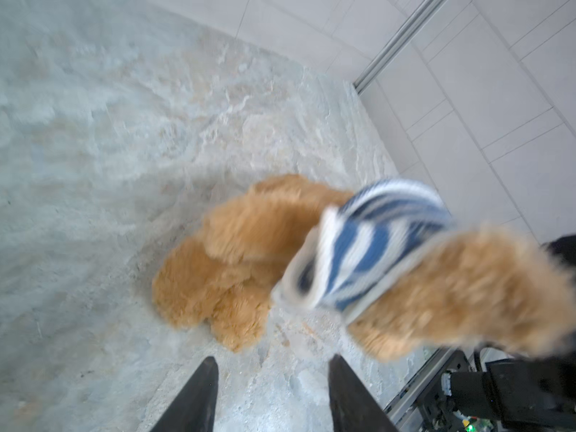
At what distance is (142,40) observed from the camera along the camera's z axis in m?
0.384

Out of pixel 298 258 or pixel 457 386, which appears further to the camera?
pixel 457 386

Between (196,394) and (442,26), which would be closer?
(196,394)

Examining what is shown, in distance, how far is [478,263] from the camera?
10.3 centimetres

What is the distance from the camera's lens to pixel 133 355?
0.209m

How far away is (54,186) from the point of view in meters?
0.231

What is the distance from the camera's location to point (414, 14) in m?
0.724

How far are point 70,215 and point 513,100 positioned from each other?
0.862 m

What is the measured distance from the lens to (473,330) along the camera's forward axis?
0.108 m

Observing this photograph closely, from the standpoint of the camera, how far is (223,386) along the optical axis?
241mm

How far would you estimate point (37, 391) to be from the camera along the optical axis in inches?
6.53

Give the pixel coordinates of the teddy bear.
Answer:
(234, 262)

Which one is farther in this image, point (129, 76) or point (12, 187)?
point (129, 76)

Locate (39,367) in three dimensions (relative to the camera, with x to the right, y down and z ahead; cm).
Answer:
(-19.7, 11.2, 17.2)

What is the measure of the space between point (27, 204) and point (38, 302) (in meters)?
0.089

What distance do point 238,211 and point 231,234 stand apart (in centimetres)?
1.3

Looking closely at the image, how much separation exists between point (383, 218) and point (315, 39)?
68.4cm

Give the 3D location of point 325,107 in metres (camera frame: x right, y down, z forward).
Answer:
(0.093, -0.261, 0.649)
